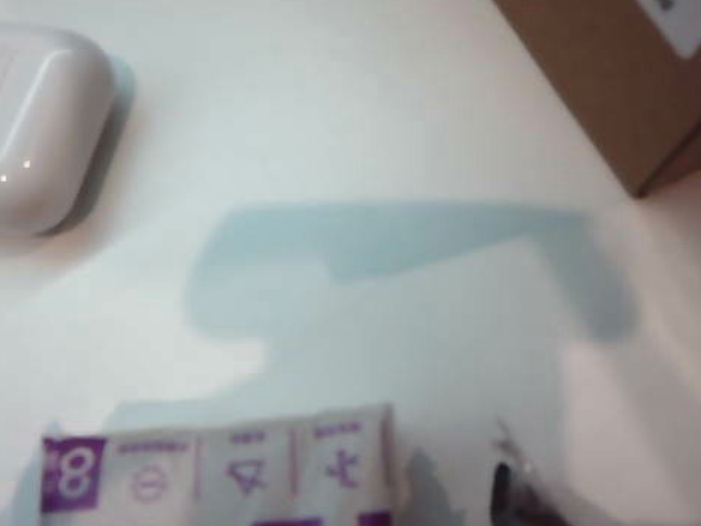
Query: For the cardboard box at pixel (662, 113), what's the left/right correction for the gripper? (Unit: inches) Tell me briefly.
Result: 2.7 in to the right, roughly.
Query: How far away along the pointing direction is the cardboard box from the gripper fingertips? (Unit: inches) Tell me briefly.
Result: Around 1.6 in forward.
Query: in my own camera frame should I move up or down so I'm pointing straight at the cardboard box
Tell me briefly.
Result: Up, as the camera sees it.
